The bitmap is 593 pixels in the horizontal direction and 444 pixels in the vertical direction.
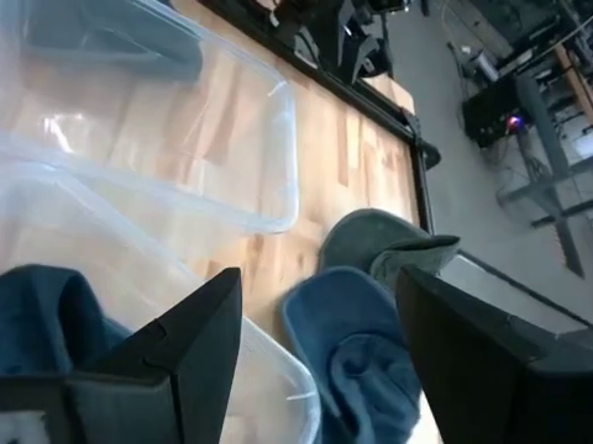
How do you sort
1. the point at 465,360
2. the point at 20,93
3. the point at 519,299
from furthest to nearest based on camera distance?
the point at 519,299
the point at 20,93
the point at 465,360

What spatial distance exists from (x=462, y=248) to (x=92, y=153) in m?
2.742

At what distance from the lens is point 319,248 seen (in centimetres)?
57.3

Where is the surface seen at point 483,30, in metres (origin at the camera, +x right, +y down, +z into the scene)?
(2.351, -2.413, 5.025)

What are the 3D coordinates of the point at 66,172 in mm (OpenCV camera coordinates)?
(-142, -31, 243)

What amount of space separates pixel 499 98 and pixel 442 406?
13.731 feet

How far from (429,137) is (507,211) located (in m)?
1.056

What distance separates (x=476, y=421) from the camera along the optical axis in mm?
71

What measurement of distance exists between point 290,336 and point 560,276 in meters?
4.051

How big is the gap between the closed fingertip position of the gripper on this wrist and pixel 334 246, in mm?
463

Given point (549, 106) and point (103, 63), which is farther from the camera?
point (549, 106)

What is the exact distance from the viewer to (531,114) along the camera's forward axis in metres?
3.517

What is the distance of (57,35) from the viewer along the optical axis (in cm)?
36.8

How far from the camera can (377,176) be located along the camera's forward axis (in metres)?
0.744

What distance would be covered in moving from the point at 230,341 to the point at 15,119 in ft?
1.338

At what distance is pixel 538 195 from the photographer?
3608mm

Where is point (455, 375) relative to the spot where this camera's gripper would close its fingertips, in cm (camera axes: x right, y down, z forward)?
(2.2, 1.1, -3.2)

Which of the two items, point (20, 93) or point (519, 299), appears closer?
point (20, 93)

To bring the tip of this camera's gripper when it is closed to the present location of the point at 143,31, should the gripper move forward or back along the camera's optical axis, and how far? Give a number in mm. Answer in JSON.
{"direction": "forward", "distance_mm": 257}

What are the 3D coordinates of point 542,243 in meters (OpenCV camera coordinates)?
(2.304, 0.202, 3.762)

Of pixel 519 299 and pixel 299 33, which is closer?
pixel 299 33

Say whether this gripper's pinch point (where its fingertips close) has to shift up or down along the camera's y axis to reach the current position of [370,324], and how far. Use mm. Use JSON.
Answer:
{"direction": "down", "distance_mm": 115}

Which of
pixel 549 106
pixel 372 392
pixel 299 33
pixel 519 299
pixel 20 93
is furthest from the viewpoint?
pixel 549 106

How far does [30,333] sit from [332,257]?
37.8cm

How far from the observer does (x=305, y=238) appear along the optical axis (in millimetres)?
563

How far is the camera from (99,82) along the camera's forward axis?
45.0 centimetres

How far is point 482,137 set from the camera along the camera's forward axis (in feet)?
12.297
